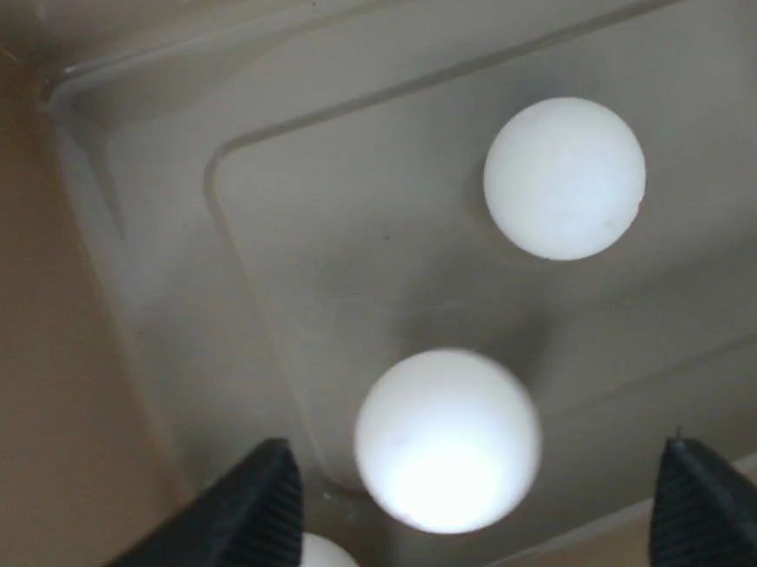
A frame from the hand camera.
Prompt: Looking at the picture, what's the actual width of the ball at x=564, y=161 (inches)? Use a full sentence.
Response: The physical width of the ball at x=564, y=161 comes out to 1.5 in.

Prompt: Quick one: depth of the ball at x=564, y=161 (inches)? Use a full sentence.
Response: The estimated depth of the ball at x=564, y=161 from the camera is 7.1 in.

